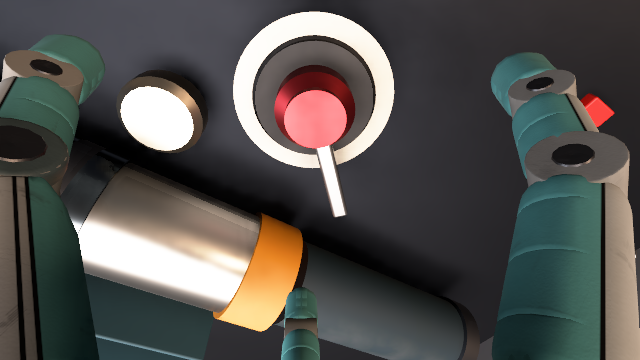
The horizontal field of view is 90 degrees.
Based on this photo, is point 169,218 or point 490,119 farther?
point 490,119

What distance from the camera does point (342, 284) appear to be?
0.325 meters

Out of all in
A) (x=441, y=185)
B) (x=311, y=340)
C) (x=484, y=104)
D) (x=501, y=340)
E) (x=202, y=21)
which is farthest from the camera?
(x=441, y=185)

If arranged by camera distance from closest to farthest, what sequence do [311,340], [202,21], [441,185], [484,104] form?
[311,340], [202,21], [484,104], [441,185]

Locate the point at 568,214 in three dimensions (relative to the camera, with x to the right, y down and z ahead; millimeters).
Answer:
(55, 8, 71)

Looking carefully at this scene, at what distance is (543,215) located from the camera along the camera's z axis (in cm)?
7.4

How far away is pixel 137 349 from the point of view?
46.0 cm

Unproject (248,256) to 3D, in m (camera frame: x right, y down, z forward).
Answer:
(-0.063, 0.068, 0.283)

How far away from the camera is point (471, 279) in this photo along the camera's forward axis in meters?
0.442

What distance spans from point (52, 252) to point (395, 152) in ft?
0.955

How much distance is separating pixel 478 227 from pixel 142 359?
0.491 m

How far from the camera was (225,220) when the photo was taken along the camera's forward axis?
28.9 centimetres

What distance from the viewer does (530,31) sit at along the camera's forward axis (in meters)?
0.260

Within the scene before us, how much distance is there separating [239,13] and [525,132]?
8.77 inches

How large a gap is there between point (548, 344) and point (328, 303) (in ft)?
0.905

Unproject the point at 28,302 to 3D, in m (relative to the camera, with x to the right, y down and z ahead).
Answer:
(-0.050, 0.021, 0.055)

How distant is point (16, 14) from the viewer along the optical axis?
24.1cm

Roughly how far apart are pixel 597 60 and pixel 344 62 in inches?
8.90

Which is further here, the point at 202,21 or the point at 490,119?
the point at 490,119

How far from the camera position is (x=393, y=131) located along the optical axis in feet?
1.009

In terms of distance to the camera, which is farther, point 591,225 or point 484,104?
point 484,104

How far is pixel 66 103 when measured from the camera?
99mm

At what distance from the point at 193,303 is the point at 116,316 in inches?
6.68
